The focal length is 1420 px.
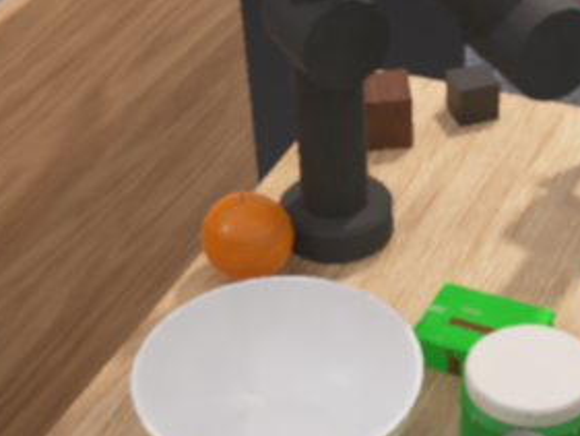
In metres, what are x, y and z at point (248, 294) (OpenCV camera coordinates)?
(-0.031, 0.056, 1.048)

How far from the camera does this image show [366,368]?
3.372ft

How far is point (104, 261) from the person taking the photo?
1.328m

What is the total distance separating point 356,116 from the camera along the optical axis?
1117 mm

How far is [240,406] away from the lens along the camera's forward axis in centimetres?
103.5

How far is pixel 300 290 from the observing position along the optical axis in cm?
104.8

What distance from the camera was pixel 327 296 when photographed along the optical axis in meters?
1.043

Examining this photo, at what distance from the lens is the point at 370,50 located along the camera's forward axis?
1.071 meters

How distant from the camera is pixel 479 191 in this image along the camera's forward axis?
1.240 metres

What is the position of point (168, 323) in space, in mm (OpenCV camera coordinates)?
(-87, 76, 1017)

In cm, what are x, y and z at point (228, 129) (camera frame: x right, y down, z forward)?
(-6.5, -9.3, 150.0)

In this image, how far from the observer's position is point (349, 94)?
1.100 meters
